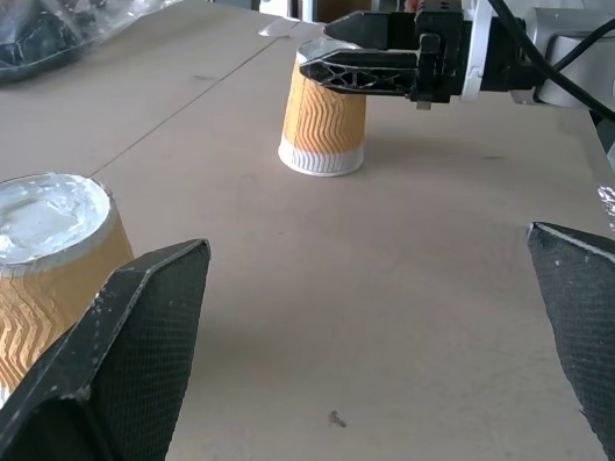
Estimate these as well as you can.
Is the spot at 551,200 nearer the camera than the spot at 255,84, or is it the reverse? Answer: The spot at 551,200.
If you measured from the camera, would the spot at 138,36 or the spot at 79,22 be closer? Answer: The spot at 79,22.
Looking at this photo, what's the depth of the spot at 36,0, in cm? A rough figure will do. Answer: 42cm.
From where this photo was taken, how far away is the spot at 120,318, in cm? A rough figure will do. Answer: 7cm.
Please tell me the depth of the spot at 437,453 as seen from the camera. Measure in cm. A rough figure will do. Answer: 19cm.
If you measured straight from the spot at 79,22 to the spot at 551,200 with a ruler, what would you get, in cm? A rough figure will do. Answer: 48cm.
